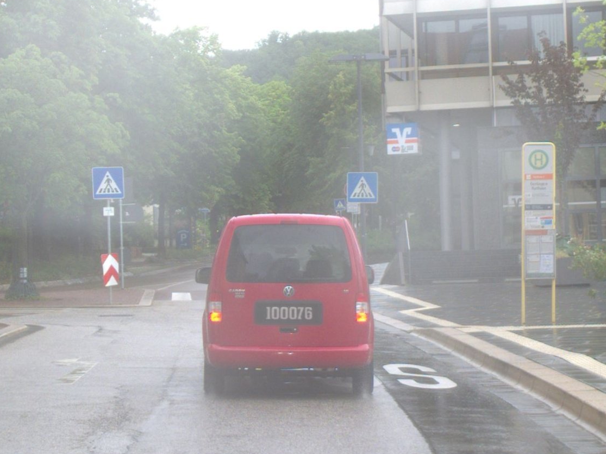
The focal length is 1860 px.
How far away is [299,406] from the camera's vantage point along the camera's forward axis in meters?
17.5

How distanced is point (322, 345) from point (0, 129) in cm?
2774

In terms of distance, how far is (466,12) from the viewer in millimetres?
63191

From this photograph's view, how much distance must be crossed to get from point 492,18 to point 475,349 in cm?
4049

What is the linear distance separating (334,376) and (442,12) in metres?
45.9

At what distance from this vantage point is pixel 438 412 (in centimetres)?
1792

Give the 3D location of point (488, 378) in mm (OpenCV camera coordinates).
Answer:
(2170, 1752, 21801)

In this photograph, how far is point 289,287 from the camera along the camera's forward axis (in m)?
17.9

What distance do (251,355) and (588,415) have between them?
3250 millimetres

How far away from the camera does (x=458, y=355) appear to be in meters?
26.0

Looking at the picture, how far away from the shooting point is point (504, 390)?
2001 cm

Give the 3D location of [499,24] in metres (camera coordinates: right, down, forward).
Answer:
(7.01, -7.19, 66.89)

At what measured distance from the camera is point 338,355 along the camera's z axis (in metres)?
17.8

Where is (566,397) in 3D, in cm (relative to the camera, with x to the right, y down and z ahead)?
(257, 166, 1830)

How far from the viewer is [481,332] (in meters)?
28.0

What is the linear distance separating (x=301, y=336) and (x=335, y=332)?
32cm

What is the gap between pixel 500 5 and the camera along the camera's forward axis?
206ft

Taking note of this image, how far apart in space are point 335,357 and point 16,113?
3166 centimetres
